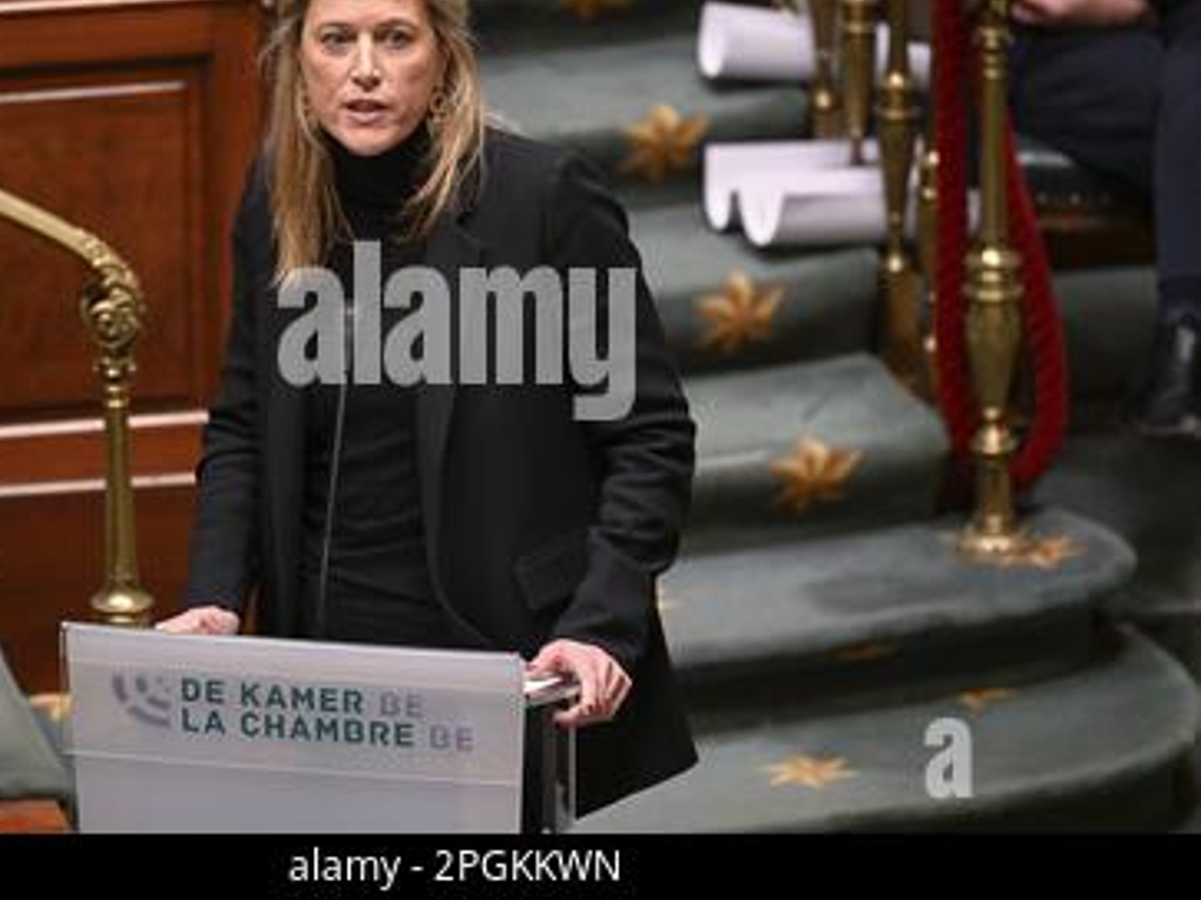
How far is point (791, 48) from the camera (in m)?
12.910
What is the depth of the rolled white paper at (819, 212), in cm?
1250.0
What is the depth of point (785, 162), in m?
12.703
